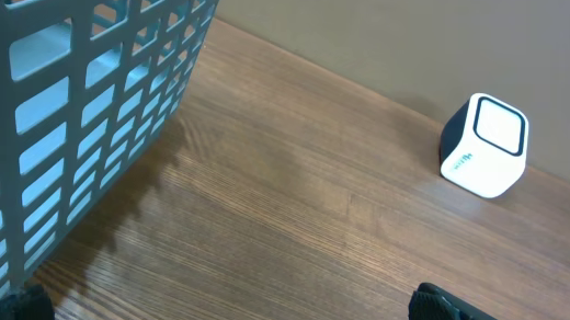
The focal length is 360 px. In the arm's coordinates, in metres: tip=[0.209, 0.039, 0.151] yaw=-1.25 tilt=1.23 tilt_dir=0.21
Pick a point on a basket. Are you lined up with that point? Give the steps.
Basket: at (4, 156)
Spot straight below the gripper: below the image
Error right in the image: about -0.078 m
Error up in the image: about 0.045 m
Image right, in the arm's axes = (cos(yaw), sin(yaw)) = (cos(-1.25), sin(-1.25)) = (0.315, -0.949)
Image up, in the arm's axes = (-sin(yaw), cos(yaw)) = (0.949, 0.315)
Move = error right * image right + error up * image up = -0.078 * (0.315, -0.949) + 0.045 * (0.949, 0.315) = (0.018, 0.088) m
Target = tip + move = (0.209, 0.039) + (0.018, 0.088) = (0.227, 0.127) m
Distance to move = sqrt(0.018^2 + 0.088^2) = 0.090 m
Lined up (within 0.02 m)? 0.090 >= 0.02, so no
